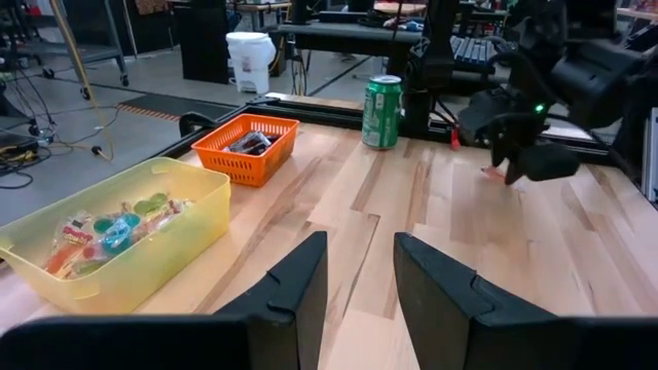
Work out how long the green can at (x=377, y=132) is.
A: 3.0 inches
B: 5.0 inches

B

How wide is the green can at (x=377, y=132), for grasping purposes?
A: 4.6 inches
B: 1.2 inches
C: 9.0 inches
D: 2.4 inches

D

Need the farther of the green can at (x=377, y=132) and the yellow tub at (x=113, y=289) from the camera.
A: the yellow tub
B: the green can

B

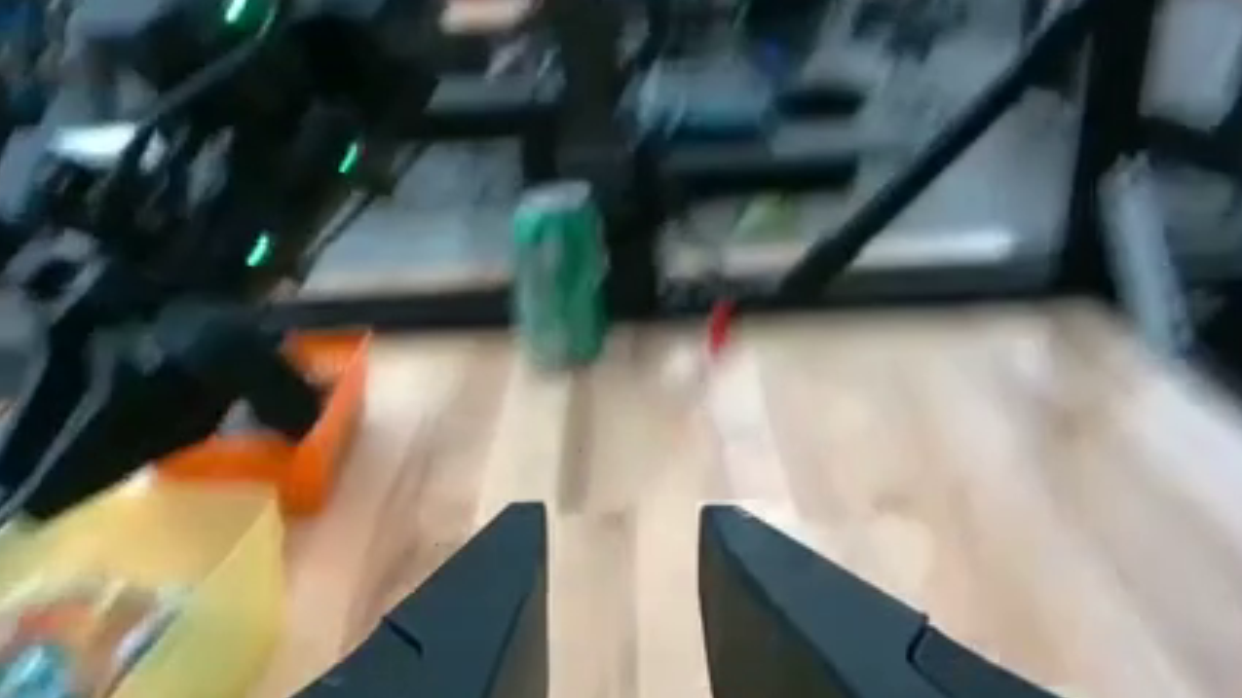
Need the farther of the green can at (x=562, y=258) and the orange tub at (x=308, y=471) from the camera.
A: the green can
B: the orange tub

A

